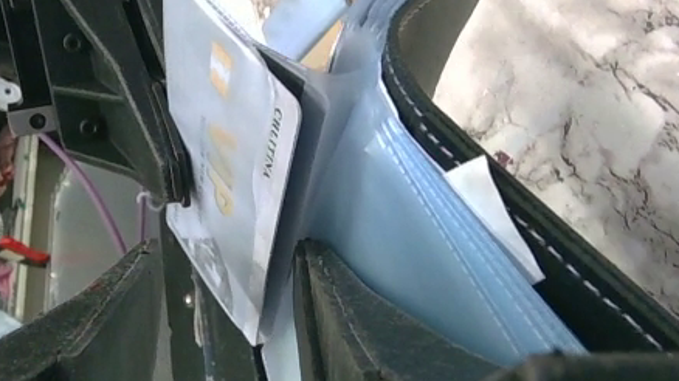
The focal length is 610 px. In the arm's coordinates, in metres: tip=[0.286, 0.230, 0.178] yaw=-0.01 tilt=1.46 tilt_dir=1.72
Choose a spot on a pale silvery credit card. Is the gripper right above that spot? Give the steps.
Pale silvery credit card: pixel (237, 120)
Going straight down, the gripper lands at: (230, 251)
Error right in the image ≈ 0.031 m
Error up in the image ≈ 0.015 m
Image right, in the arm's axes = (cos(yaw), sin(yaw)) = (cos(-0.01), sin(-0.01)) = (1.000, -0.010)
Image up, in the arm's axes = (-sin(yaw), cos(yaw)) = (0.010, 1.000)
Move = error right * image right + error up * image up = 0.031 * (1.000, -0.010) + 0.015 * (0.010, 1.000) = (0.031, 0.015) m
Goal = tip + move = (0.286, 0.230) + (0.031, 0.015) = (0.317, 0.245) m
Distance to move = sqrt(0.031^2 + 0.015^2) = 0.034 m
Lined up (within 0.02 m)? 0.034 >= 0.02, so no
